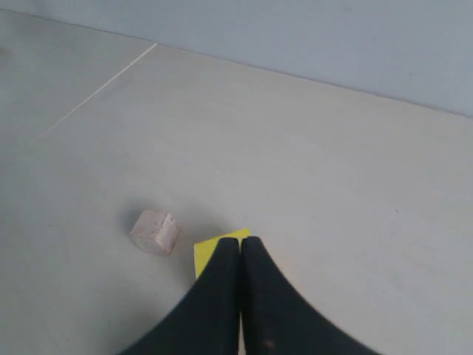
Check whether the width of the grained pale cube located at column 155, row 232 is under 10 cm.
yes
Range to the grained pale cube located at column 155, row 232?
Roughly 17.4 in.
